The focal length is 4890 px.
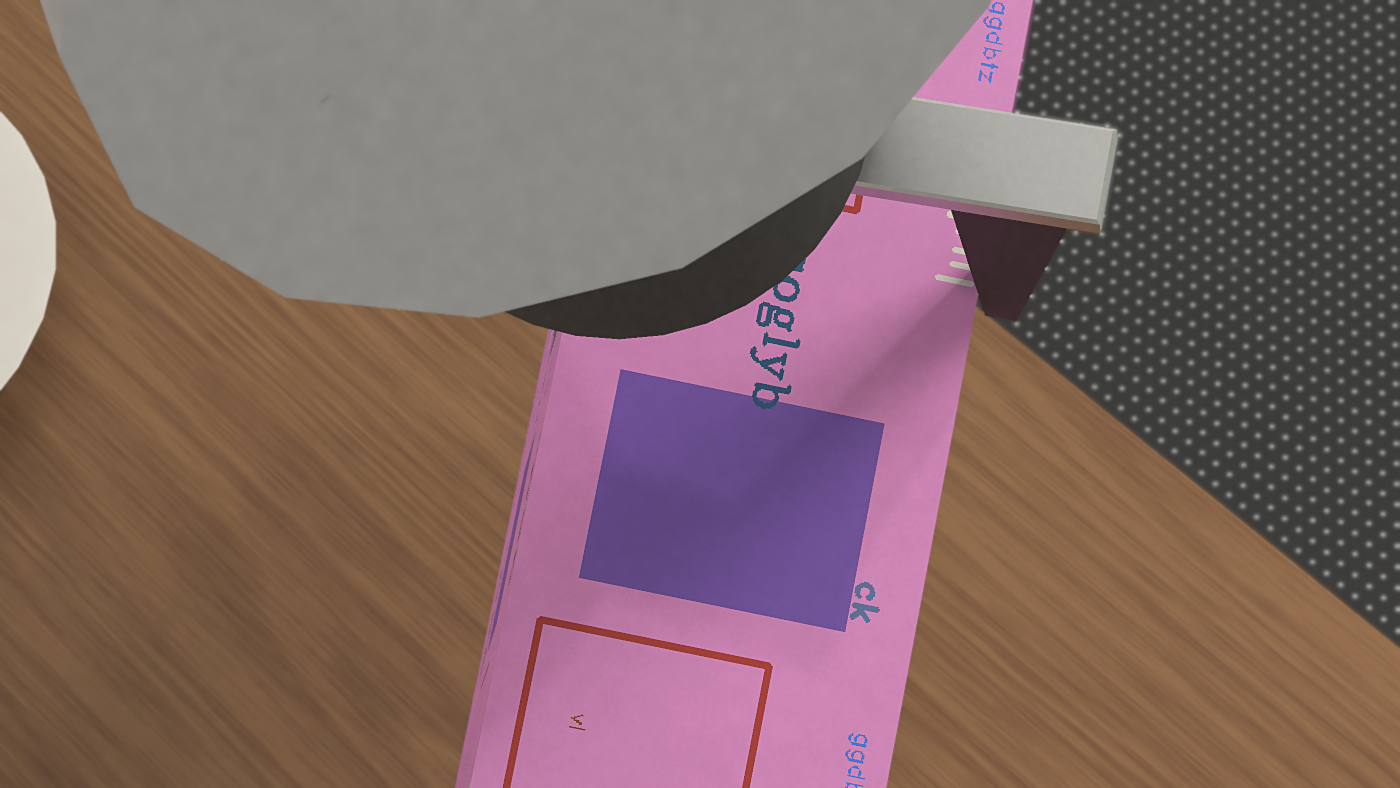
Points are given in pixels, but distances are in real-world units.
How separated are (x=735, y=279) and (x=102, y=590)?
1.343 ft

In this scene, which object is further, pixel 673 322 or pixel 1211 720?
pixel 1211 720

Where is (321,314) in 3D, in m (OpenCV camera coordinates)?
(-0.083, -0.018, 1.077)

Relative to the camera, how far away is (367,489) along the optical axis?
1041mm

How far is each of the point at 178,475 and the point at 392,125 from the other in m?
0.58

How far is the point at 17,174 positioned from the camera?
3.573 feet

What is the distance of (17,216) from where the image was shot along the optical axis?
1.08m

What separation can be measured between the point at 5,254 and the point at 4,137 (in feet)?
0.12

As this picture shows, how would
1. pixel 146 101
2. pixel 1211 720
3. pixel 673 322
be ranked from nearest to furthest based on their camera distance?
pixel 146 101, pixel 673 322, pixel 1211 720

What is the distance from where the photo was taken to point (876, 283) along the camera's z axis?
2.373ft

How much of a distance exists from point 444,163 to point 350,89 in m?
0.01

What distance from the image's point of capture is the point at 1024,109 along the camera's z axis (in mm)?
2334

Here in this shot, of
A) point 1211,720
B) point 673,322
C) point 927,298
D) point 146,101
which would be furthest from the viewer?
point 1211,720

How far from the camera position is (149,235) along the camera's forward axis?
1.09m

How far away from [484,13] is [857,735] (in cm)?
26.8

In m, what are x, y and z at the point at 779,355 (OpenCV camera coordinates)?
(0.012, -0.006, 0.720)

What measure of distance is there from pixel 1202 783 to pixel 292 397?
0.718ft

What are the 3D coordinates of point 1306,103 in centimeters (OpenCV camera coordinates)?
(29.0, -13.9, 233.4)

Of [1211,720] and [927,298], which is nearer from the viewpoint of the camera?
[927,298]

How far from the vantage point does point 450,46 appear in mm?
462

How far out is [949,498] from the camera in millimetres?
1037

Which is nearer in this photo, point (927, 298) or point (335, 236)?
point (335, 236)

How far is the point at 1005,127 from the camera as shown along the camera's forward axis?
65.7cm
